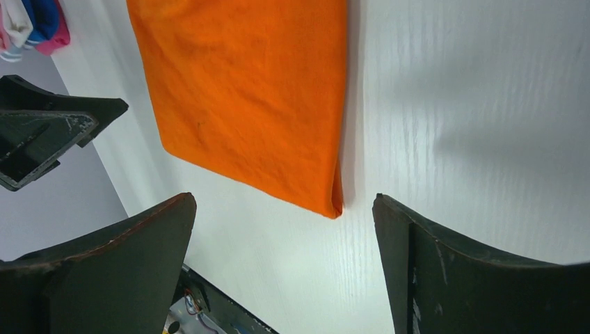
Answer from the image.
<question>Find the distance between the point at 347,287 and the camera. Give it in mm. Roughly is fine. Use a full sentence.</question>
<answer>The point at 347,287 appears at a camera distance of 263 millimetres.</answer>
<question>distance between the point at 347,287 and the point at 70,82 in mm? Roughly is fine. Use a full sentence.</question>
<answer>Going straight from the point at 347,287 to the point at 70,82 covers 627 millimetres.</answer>
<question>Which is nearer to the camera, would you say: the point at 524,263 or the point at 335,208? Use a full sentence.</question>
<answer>For the point at 524,263 versus the point at 335,208, closer to the camera is the point at 524,263.</answer>
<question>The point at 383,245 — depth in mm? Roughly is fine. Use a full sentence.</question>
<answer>By my estimate, the point at 383,245 is 127 millimetres from the camera.</answer>
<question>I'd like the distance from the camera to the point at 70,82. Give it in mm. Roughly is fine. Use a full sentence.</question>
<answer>In this image, the depth of the point at 70,82 is roughly 570 millimetres.</answer>
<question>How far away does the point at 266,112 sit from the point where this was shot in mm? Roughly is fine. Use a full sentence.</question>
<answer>Measured from the camera, the point at 266,112 is 224 millimetres away.</answer>
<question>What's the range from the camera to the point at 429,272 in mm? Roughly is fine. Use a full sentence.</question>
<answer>Along the camera's viewing axis, the point at 429,272 is 83 millimetres out.</answer>
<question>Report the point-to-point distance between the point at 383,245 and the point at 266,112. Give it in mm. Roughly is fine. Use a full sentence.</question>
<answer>The segment joining the point at 383,245 and the point at 266,112 has a length of 135 millimetres.</answer>
